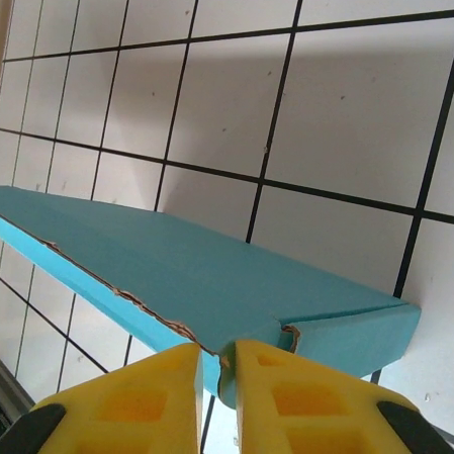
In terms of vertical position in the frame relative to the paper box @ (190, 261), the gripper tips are further down.
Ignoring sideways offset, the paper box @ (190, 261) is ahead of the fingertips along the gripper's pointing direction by 67 millimeters.
